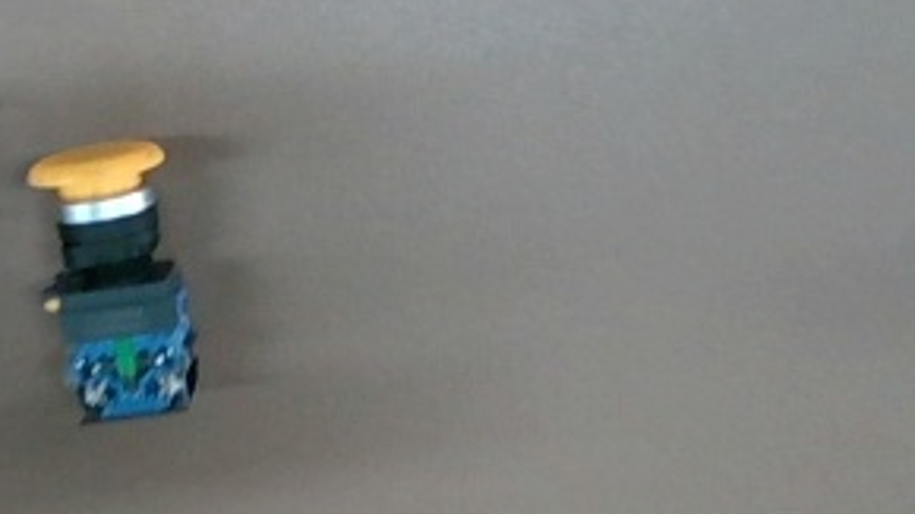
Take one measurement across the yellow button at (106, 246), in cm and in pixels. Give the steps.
Physical size ≈ 7.9 cm
Edge pixels: (88, 146), (138, 413)
Size in the image = √((138 − 88)² + (413 − 146)²) = 272 px
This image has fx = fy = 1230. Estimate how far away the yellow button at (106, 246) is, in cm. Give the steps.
Depth = focal length × physical size ÷ size in the image = 1230 × 7.9 ÷ 272 = 35.7 cm
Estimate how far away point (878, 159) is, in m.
0.38
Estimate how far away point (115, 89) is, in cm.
36.9
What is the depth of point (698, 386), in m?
0.39
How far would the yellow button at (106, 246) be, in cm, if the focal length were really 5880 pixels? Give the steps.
Depth = focal length × physical size ÷ size in the image = 5880 × 7.9 ÷ 272 = 170.8 cm
